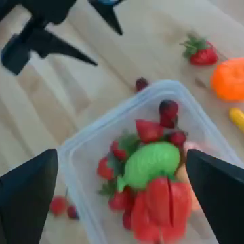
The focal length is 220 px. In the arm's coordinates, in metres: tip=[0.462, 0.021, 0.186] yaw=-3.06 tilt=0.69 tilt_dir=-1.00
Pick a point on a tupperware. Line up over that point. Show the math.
Tupperware: pixel (73, 155)
Spot straight below the gripper: (166, 168)
Offset right in the picture ≈ -0.138 m
Offset up in the picture ≈ 0.021 m
Picture right, in the arm's axes = (cos(yaw), sin(yaw)) = (cos(-3.06), sin(-3.06)) = (-0.997, -0.082)
Picture up, in the arm's axes = (-sin(yaw), cos(yaw)) = (0.082, -0.997)
Move = offset right × picture right + offset up × picture up = -0.138 × (-0.997, -0.082) + 0.021 × (0.082, -0.997) = (0.139, -0.010) m
Target = tip + move = (0.462, 0.021) + (0.139, -0.010) = (0.601, 0.011) m
Distance to move = √(0.139² + (-0.010)²) = 0.139 m
Lined up before moving (within 0.02 m)? 0.139 ≥ 0.02, so no
